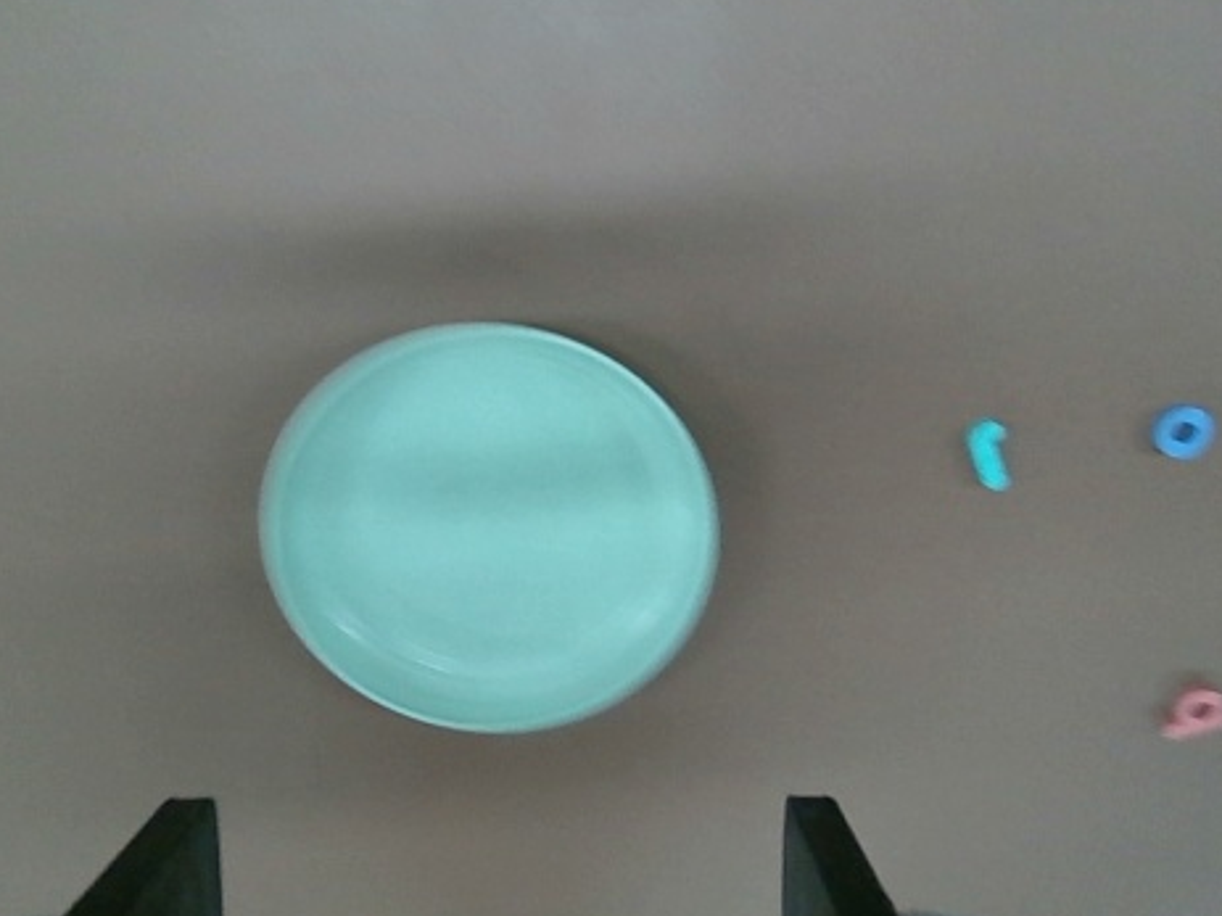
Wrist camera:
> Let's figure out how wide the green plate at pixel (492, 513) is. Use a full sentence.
To fit around the green plate at pixel (492, 513), the fingers should spread 20.2cm.
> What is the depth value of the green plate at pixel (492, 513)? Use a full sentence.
The estimated depth of the green plate at pixel (492, 513) from the camera is 47.5cm.
